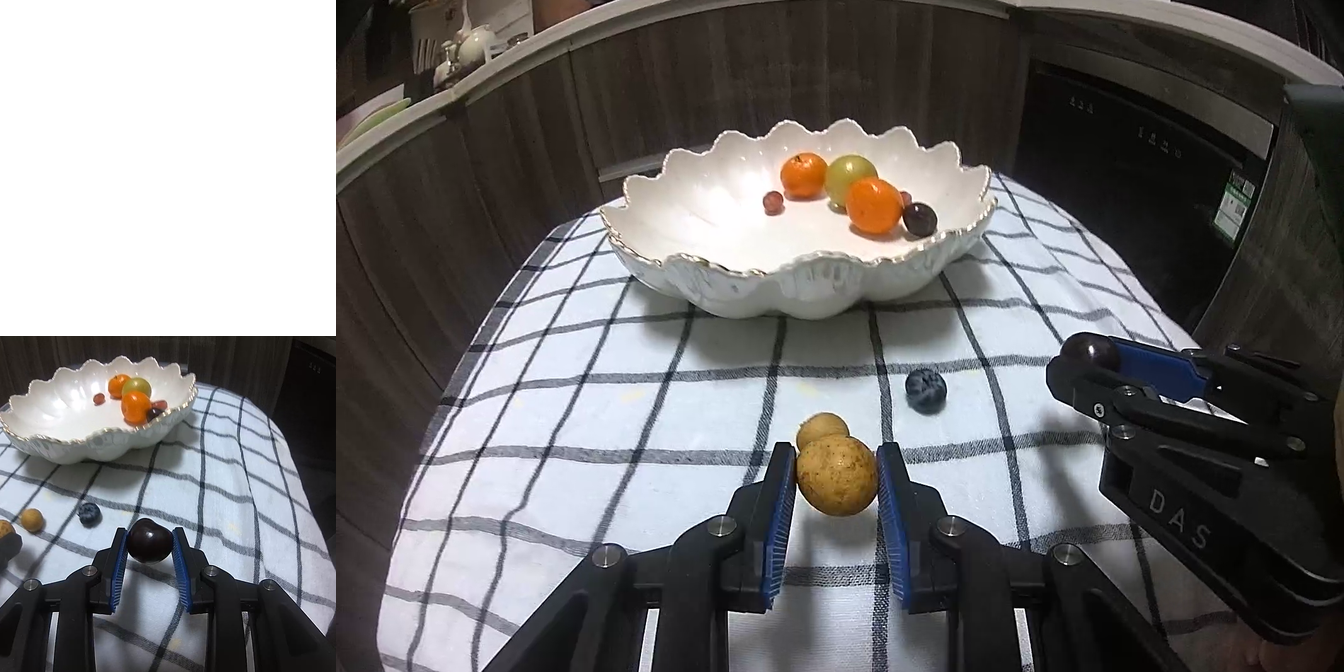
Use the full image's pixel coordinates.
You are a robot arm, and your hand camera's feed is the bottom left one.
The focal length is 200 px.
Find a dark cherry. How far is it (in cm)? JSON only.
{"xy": [149, 545], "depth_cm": 10.4}
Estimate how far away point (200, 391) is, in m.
0.366
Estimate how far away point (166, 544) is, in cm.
10.6
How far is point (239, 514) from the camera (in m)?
0.171
